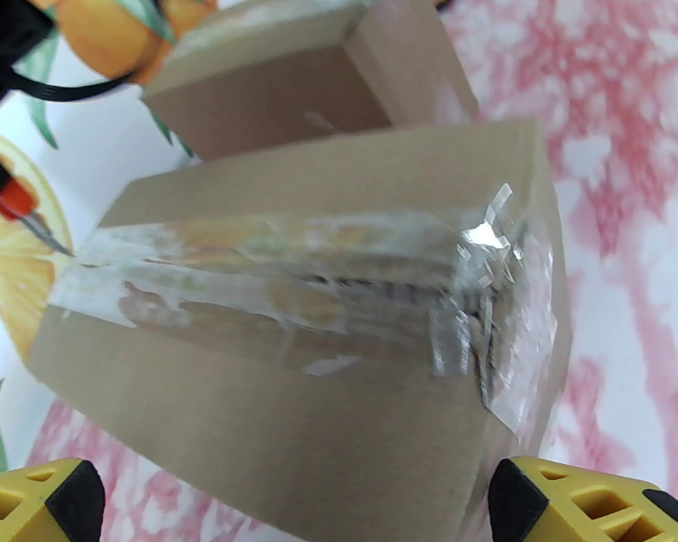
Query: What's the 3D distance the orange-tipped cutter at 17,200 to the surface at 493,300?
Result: Around 20.6 centimeters
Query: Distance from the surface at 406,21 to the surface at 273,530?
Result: Around 35.1 centimeters
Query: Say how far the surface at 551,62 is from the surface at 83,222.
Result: Around 56.6 centimeters
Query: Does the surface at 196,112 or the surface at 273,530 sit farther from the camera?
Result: The surface at 196,112
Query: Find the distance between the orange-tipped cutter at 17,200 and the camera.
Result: Around 17.6 centimeters
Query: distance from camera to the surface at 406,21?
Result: Around 27.0 centimeters
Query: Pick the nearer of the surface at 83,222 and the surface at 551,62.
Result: The surface at 551,62
